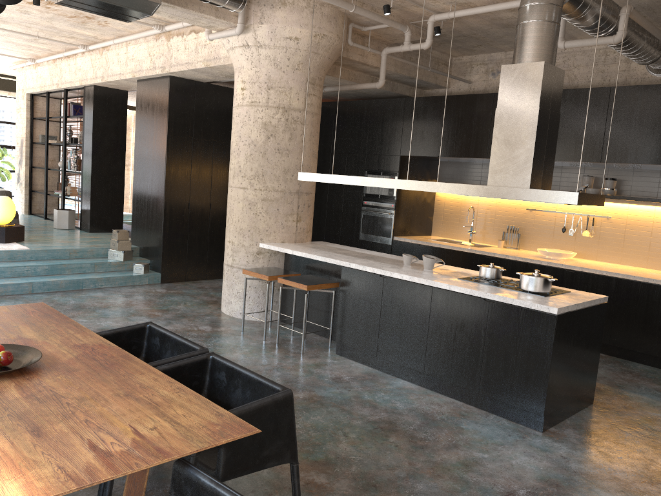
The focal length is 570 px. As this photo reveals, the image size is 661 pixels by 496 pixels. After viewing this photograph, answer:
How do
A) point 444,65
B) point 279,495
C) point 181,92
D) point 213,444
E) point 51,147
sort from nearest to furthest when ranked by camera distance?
point 213,444 → point 279,495 → point 181,92 → point 444,65 → point 51,147

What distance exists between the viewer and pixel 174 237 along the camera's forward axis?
8.56 meters

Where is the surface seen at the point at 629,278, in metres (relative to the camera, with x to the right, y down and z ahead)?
(3.33, 0.33, 6.38)

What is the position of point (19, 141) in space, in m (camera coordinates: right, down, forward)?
(-6.76, -2.32, 12.45)

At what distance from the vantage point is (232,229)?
22.6ft

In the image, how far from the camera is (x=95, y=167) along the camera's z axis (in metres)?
10.1

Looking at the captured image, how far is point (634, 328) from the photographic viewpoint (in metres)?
6.33

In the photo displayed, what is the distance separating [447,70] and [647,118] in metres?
3.53

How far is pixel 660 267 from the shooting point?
7038mm

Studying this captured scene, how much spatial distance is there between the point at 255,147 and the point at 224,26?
4.44 feet

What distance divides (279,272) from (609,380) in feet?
11.5

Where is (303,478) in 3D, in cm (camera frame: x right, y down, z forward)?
(-16, 135, 334)

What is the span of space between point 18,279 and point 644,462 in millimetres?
7076

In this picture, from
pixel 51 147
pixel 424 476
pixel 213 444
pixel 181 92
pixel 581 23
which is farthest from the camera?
pixel 51 147

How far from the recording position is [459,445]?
3.94m

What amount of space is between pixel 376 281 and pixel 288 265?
5.54 feet

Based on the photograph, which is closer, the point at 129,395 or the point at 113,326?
the point at 129,395

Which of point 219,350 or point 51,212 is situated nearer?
point 219,350

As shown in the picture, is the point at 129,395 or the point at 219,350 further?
the point at 219,350

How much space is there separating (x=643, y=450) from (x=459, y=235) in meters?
5.22

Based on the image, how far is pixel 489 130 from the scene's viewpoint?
24.6ft

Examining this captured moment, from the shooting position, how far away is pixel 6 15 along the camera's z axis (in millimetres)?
8084

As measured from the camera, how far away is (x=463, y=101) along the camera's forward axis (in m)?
7.78
